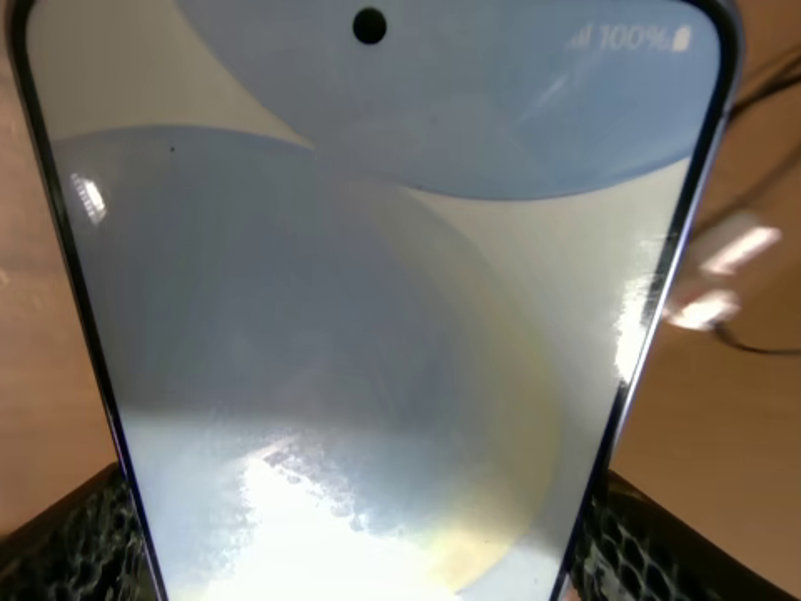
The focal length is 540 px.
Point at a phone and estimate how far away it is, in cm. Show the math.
Pixel: (374, 186)
Edges: (77, 300), (661, 300)
Span in the image = 661 - 77 = 584 px
Real span ≈ 7.6 cm
Distance = focal length · real span / span in the image = 540 · 7.6 / 584 = 7.0 cm
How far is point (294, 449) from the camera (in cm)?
8.2
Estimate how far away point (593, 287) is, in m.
0.07
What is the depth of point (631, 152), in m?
0.06
